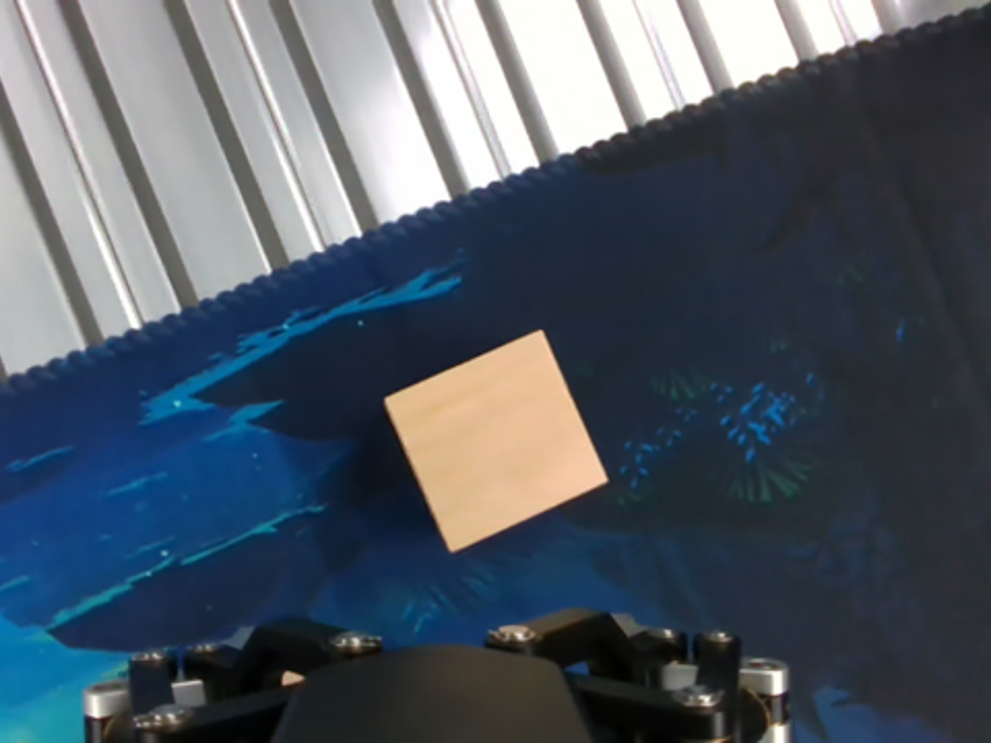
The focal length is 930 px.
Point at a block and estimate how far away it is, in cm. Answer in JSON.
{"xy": [488, 424], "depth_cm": 32.6}
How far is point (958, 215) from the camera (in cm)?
40.2
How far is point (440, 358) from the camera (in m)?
0.39
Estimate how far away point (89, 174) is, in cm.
38.2
